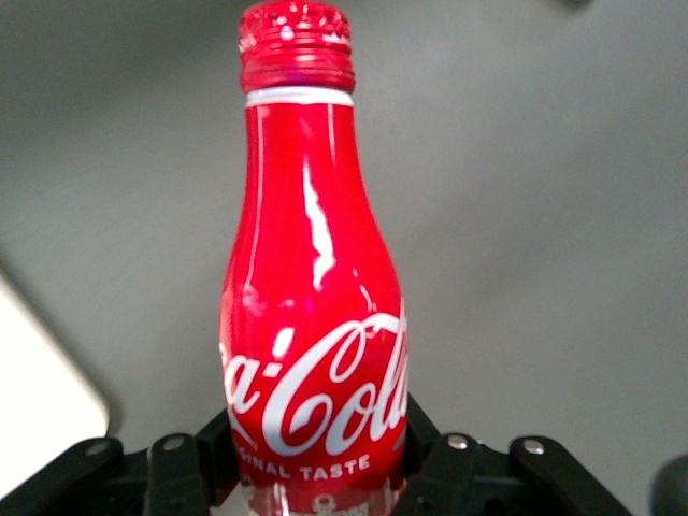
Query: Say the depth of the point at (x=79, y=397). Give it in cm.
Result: Around 36.0 centimeters
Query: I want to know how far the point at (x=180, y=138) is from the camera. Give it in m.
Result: Around 0.345 meters
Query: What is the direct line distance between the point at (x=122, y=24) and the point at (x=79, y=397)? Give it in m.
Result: Around 0.316 meters
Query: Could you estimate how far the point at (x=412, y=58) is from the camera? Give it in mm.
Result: Around 363 millimeters
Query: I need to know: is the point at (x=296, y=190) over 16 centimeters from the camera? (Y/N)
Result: N
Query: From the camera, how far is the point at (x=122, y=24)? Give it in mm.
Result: Around 327 millimeters
